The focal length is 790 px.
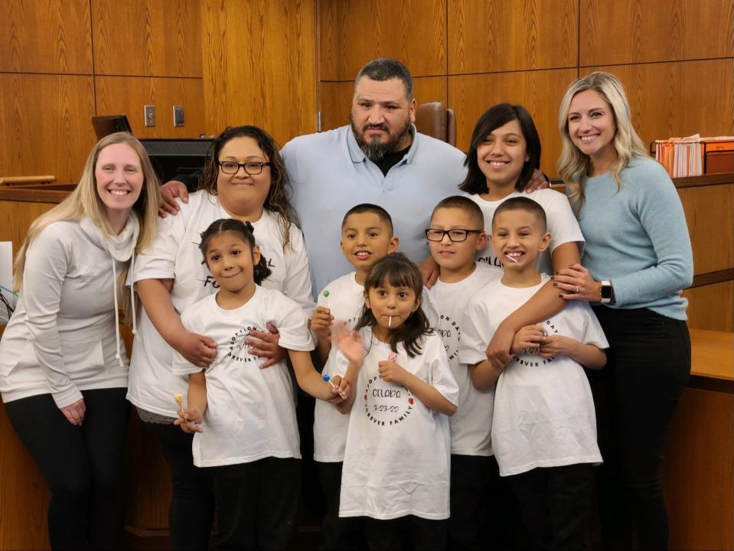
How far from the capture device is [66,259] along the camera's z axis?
2.41 metres

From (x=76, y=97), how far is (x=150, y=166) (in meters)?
4.42

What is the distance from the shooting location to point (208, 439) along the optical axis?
2.29 meters

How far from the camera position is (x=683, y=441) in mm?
2621

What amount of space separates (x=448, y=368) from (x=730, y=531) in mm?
1132

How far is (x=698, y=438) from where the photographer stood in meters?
2.59

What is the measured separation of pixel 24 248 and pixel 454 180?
142cm

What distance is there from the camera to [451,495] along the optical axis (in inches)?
93.2

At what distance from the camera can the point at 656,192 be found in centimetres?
233

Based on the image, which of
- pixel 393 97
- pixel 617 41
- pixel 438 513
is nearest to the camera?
pixel 438 513

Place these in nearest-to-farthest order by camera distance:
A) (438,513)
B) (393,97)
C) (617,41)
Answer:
(438,513) → (393,97) → (617,41)

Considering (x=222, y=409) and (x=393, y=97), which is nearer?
(x=222, y=409)

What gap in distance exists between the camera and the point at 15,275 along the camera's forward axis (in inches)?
101

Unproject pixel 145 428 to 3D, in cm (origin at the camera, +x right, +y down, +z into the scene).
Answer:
(-80, 56, 287)

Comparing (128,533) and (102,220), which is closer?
(102,220)

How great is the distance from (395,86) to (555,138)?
434 cm

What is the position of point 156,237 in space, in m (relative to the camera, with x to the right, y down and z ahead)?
(-0.66, -0.12, 2.49)

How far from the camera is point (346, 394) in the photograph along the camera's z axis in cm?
219

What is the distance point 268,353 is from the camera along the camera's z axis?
7.55 ft

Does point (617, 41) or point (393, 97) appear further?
point (617, 41)

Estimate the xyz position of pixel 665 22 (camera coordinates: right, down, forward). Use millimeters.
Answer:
(2313, -1960, 6109)

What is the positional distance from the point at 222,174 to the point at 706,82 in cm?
479

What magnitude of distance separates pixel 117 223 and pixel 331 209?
70 centimetres
